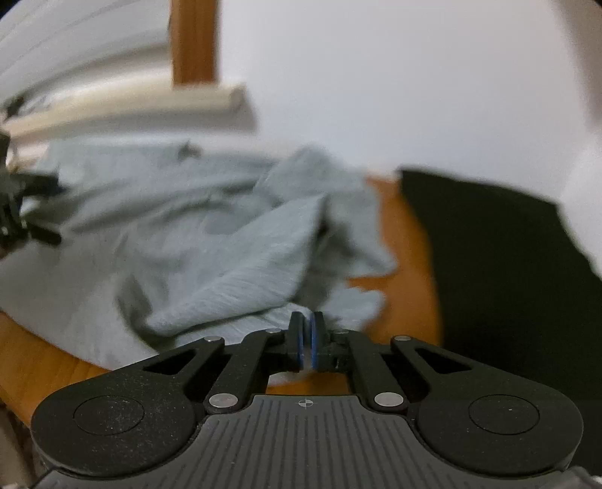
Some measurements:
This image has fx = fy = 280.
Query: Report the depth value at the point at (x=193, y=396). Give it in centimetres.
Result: 6.4 centimetres
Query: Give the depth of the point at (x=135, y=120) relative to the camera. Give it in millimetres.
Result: 361 millimetres
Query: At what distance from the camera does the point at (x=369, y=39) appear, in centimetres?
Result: 25.4 centimetres
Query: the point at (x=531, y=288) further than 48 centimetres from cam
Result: no
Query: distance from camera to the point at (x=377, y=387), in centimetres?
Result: 6.3 centimetres
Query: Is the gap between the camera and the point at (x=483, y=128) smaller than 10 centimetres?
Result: no
